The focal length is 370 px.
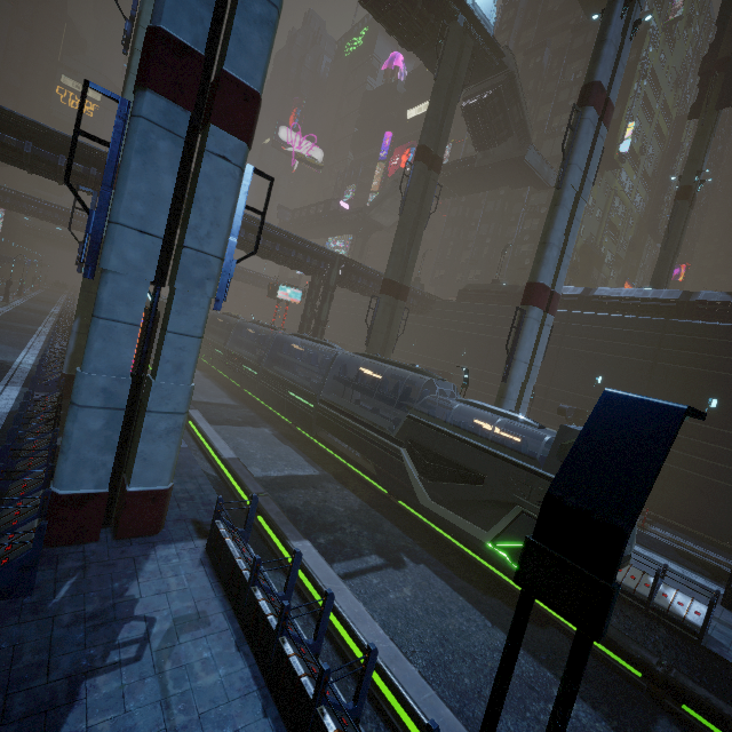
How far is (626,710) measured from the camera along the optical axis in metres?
8.41

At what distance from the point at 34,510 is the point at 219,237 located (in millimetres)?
6668

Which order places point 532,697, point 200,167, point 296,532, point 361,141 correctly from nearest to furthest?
1. point 200,167
2. point 532,697
3. point 296,532
4. point 361,141

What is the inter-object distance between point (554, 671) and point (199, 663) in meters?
8.44

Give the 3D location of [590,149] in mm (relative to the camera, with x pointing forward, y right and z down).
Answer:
(16984, 10429, -10058)

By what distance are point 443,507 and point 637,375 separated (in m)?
19.3

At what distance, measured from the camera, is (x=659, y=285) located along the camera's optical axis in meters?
26.4

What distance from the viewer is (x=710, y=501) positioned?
20.7 meters

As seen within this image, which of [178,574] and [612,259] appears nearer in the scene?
[178,574]

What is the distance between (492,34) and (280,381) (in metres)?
30.6

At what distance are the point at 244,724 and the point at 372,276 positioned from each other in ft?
101

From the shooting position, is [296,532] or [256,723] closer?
[256,723]

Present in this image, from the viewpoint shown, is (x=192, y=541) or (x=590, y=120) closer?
(x=192, y=541)

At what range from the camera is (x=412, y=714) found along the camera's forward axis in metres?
6.37

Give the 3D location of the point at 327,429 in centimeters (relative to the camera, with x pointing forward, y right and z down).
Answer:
(1923, -201, 334)

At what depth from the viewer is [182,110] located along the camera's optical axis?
7.16 metres

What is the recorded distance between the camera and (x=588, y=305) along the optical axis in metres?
27.4

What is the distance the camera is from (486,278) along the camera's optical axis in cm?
4666

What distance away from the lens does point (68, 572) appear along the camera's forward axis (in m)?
6.90

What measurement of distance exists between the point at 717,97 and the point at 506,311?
64.8 feet

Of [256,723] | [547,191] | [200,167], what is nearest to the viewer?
[256,723]

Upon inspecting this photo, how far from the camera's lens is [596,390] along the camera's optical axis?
2592 centimetres

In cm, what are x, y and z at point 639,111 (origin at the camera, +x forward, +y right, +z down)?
(4338, 3246, -3016)
